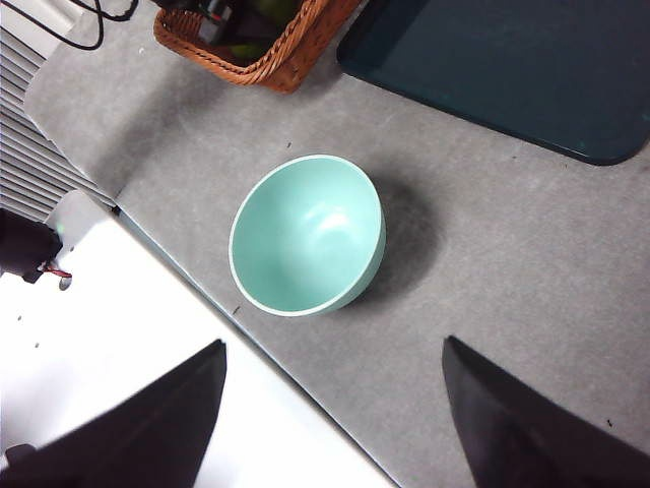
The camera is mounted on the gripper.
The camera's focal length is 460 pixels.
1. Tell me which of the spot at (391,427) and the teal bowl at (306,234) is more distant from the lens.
I'd go with the teal bowl at (306,234).
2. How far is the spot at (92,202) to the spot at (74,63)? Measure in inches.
Around 10.4 inches, point to point.
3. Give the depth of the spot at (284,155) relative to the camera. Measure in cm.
Its depth is about 42.9 centimeters.
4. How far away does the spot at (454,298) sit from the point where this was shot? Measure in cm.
About 31.7 centimeters.
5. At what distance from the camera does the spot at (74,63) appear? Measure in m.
It's about 0.651 meters away.
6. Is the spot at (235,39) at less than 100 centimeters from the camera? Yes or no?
Yes.
